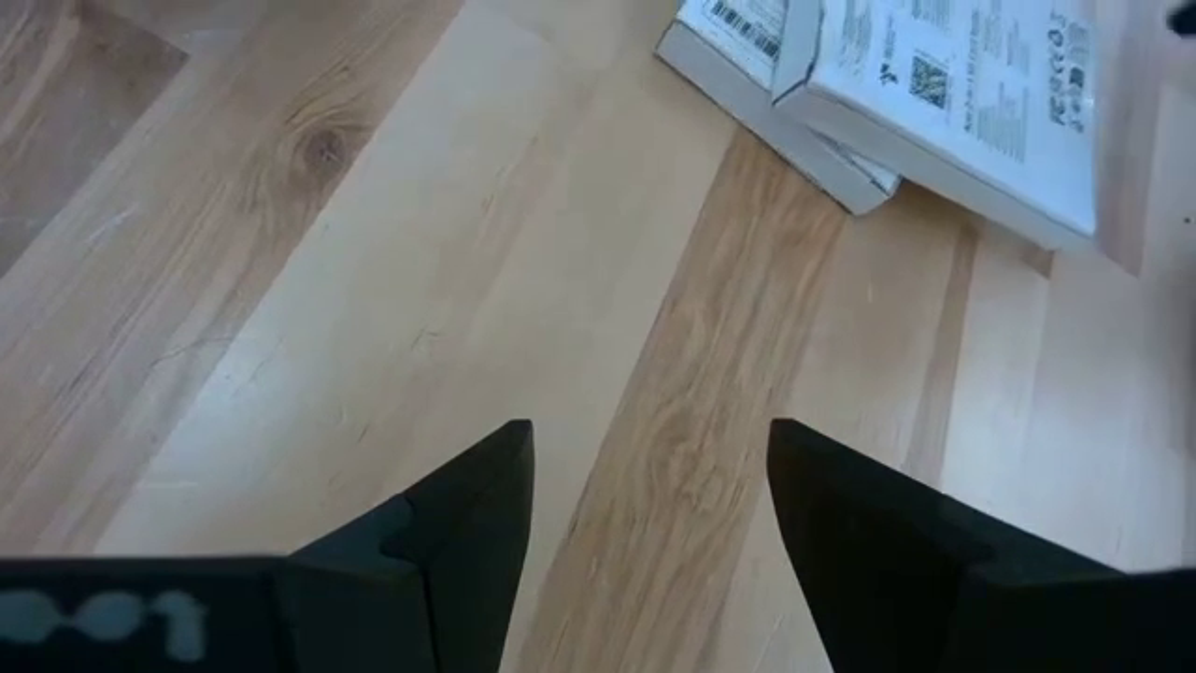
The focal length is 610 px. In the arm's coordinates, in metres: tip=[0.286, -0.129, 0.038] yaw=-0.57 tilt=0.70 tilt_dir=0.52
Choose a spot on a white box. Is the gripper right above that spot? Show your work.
White box: at (944, 83)
Spot straight below the gripper: (577, 465)
Offset right in the picture ≈ 0.099 m
Offset up in the picture ≈ 0.109 m
Picture right, in the arm's axes = (cos(yaw), sin(yaw)) = (cos(-0.57), sin(-0.57)) = (0.842, -0.540)
Picture up, in the arm's axes = (-sin(yaw), cos(yaw)) = (0.540, 0.842)
Move = offset right × picture right + offset up × picture up = 0.099 × (0.842, -0.540) + 0.109 × (0.540, 0.842) = (0.142, 0.038) m
New position = tip + move = (0.286, -0.129) + (0.142, 0.038) = (0.428, -0.091) m
Length of the move = √(0.142² + 0.038²) = 0.147 m
Lined up (within 0.02 m)? 0.147 ≥ 0.02, so no
